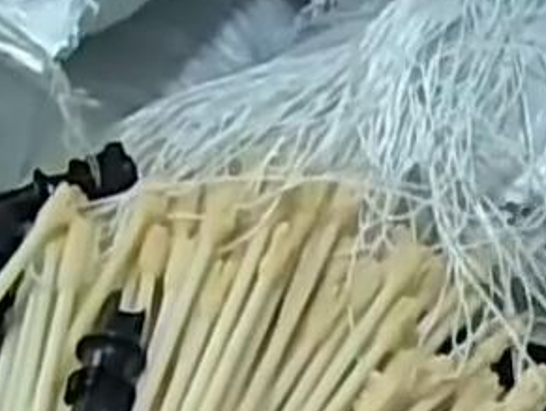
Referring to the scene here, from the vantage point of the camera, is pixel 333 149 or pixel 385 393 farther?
pixel 333 149

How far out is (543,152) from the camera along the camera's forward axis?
574 mm

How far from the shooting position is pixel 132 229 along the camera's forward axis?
1.658 feet

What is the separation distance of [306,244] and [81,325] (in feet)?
0.338

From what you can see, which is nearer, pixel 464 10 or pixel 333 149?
pixel 333 149

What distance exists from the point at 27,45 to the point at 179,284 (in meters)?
0.113

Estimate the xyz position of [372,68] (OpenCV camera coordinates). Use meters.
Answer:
(0.045, -0.062, 0.560)

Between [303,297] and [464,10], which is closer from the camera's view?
[303,297]

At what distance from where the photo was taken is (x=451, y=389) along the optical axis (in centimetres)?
51.1

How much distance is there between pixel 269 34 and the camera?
2.316ft

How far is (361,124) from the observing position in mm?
545

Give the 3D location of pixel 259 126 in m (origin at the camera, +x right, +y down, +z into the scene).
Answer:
(-0.006, -0.035, 0.553)

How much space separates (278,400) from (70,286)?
0.090 m

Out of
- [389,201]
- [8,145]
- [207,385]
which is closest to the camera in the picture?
[207,385]

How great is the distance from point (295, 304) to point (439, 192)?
3.31 inches

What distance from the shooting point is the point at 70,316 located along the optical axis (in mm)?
467

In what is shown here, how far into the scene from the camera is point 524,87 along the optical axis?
575 mm

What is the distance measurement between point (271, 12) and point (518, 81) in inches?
7.67

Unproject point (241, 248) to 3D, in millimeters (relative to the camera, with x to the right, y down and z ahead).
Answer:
(-13, 17, 498)

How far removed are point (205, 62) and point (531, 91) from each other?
201 millimetres

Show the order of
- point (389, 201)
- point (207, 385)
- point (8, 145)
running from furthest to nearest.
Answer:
point (8, 145), point (389, 201), point (207, 385)

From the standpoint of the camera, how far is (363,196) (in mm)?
537

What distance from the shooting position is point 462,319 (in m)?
0.537
